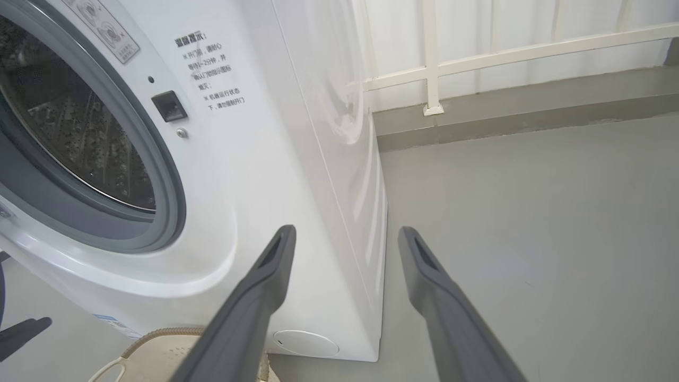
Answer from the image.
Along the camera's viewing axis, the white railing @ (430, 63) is 0.76 metres out.
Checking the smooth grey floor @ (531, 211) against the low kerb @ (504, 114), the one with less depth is the smooth grey floor.
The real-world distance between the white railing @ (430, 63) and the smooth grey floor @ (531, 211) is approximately 0.49 metres.
